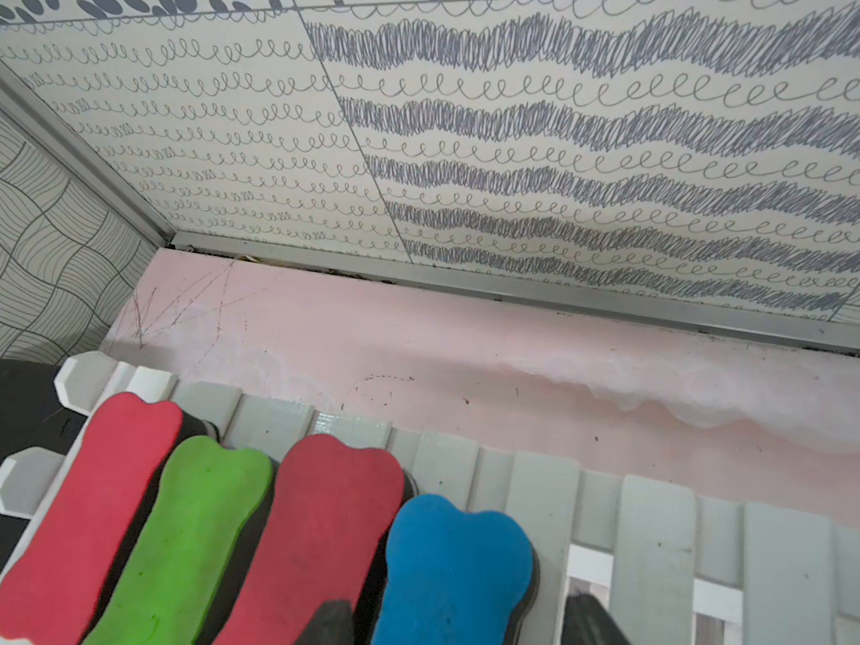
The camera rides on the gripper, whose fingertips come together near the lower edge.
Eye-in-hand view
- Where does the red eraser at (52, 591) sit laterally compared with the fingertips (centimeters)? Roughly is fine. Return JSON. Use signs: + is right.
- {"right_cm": -12}
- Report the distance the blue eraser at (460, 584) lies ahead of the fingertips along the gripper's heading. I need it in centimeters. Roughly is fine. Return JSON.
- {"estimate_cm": 2}
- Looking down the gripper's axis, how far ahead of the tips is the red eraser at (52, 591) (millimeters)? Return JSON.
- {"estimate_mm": 32}
